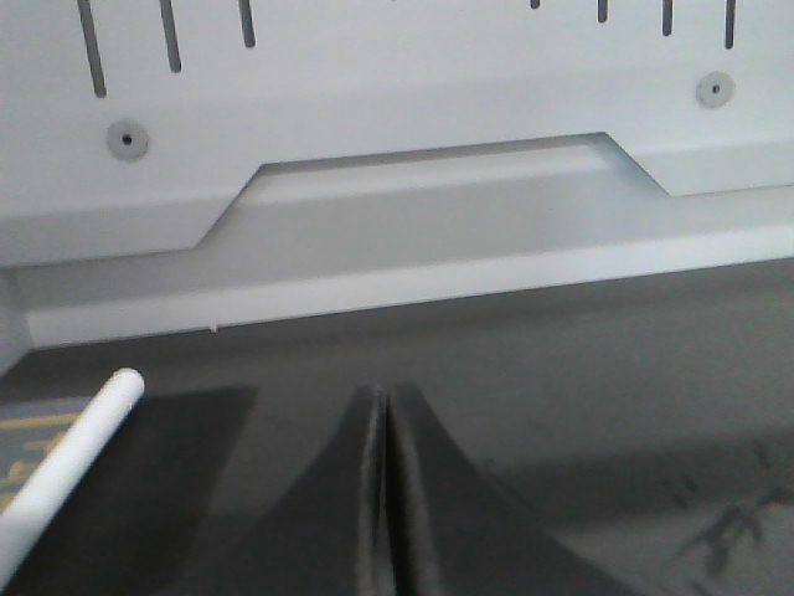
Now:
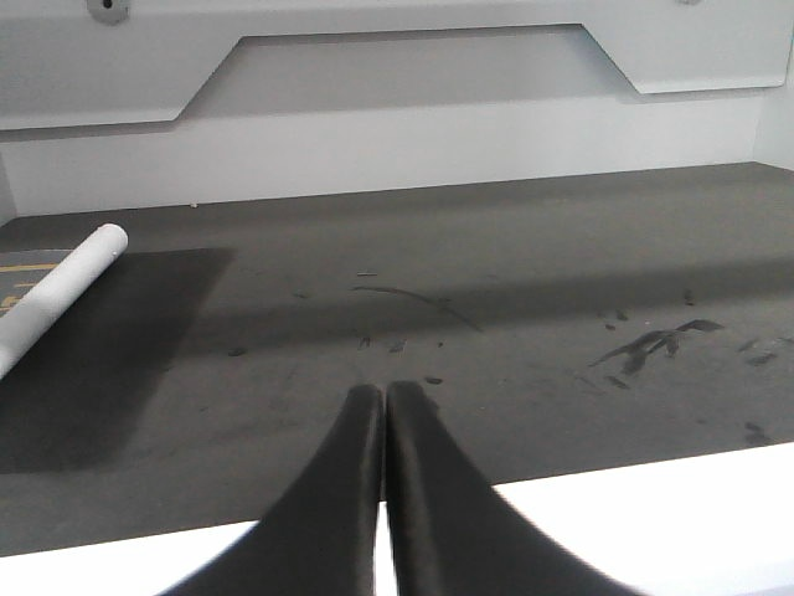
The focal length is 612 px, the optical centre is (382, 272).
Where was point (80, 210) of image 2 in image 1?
[98, 338]
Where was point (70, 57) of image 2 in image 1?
[89, 191]
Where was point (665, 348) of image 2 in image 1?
[748, 534]
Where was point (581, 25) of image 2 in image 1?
[605, 133]
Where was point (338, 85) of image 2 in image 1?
[359, 202]
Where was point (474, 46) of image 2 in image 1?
[496, 158]
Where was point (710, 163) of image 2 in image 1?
[749, 261]
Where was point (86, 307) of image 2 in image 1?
[96, 478]
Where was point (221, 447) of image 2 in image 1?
out of view
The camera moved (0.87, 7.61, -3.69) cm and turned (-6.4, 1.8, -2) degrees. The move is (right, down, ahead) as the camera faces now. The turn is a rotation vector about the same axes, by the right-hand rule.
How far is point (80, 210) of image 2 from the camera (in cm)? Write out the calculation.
In image 1: (98, 338)
Lens distortion: small
Without the rotation = (98, 338) rotated by (6.4, -1.8, 2) degrees = (75, 260)
Disparity in y = 260 − 210 = 50 px
Pixels from centre = 260 − 272 = -12 px
Depth = (focal length × move down − pixels from centre × move ahead) / disparity = (612 × 7.61 − (-12) × (-3.69)) / 50 = (4657.32 − 44.28) / 50 = 4613.04 / 50 = 92.3 cm
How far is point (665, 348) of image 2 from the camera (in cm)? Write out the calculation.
In image 1: (748, 534)
Lens distortion: small
Without the rotation = (748, 534) rotated by (6.4, -1.8, 2) degrees = (701, 464)
Disparity in y = 464 − 348 = 116 px
Pixels from centre = 464 − 272 = 192 px
Depth = (focal length × move down − pixels from centre × move ahead) / disparity = (612 × 7.61 − 192 × (-3.69)) / 116 = (4657.32 − (-708.48)) / 116 = 5365.8 / 116 = 46.3 cm
